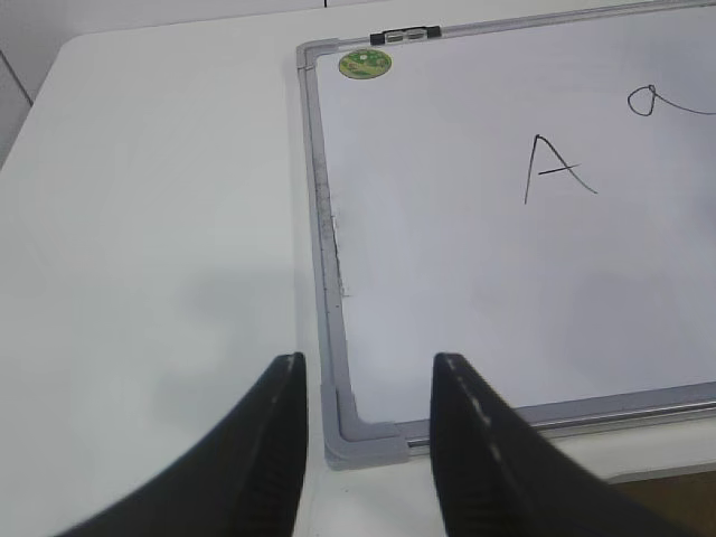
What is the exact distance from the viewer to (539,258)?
1.273 ft

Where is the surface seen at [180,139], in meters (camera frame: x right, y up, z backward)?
(-0.167, 0.105, -0.521)

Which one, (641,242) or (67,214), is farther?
(67,214)

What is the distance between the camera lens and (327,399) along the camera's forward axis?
331 mm

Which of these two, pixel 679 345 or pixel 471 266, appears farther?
pixel 471 266

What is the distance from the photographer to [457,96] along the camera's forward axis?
520mm

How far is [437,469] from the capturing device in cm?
11.1

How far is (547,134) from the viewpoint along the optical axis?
47.4cm

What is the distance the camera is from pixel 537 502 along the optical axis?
0.067 m

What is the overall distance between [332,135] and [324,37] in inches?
7.35

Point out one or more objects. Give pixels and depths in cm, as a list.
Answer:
- small black-and-silver marker (405, 37): 59.4 cm
- round green sticker (365, 65): 56.6 cm

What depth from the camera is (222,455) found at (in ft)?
0.258

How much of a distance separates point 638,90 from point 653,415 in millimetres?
321

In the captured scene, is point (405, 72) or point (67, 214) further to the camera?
point (405, 72)

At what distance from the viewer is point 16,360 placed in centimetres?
37.3

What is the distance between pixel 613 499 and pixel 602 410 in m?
0.273

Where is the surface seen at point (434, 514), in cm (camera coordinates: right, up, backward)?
(4.0, -14.0, -29.3)
